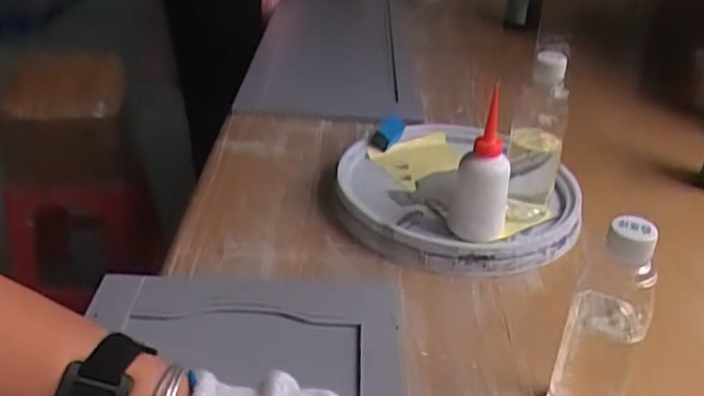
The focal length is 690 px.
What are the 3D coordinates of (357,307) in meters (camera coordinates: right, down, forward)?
(0.006, 0.107, 0.673)

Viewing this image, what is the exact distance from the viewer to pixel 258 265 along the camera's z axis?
2.467ft

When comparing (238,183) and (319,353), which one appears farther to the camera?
(238,183)

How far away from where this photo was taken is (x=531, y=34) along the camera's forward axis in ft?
4.77

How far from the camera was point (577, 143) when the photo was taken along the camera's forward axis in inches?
33.93

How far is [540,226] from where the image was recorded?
2.531 feet

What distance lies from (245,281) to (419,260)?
19.3cm

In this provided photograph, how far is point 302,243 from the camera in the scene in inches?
32.32

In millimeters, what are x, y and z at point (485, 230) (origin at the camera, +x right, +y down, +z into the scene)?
(148, 36, 759)

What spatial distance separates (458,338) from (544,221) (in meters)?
0.23

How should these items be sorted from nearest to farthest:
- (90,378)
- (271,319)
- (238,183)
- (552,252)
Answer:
(90,378), (271,319), (552,252), (238,183)

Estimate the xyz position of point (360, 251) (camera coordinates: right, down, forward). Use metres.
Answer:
(0.010, 0.060, 0.775)

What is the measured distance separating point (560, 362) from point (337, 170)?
39.4 cm

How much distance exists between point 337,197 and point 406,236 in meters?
0.11

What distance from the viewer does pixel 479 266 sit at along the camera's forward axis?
73.6 cm

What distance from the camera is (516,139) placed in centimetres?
78.2

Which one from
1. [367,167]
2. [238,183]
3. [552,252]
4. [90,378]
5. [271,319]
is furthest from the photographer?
[238,183]

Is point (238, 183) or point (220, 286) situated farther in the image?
point (238, 183)

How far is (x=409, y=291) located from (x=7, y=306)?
17.21 inches

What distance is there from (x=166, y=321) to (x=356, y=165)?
32.8cm

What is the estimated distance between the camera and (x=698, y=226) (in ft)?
3.08

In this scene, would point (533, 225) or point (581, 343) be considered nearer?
point (581, 343)

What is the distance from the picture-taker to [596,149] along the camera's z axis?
2.928 feet
